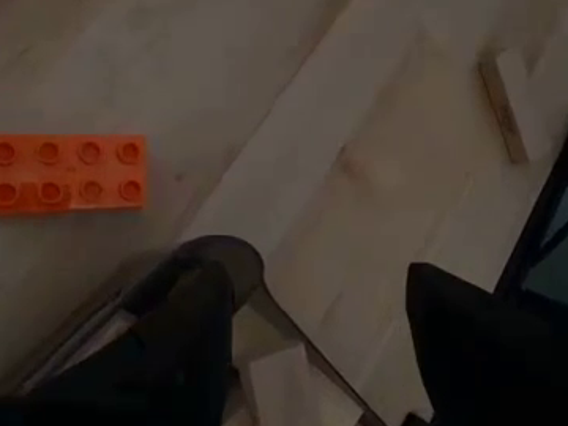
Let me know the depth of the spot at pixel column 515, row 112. about 34 cm
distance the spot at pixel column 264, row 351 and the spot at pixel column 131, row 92 about 13 cm
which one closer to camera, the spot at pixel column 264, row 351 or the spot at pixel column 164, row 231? the spot at pixel column 264, row 351
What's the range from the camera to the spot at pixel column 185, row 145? about 25 cm
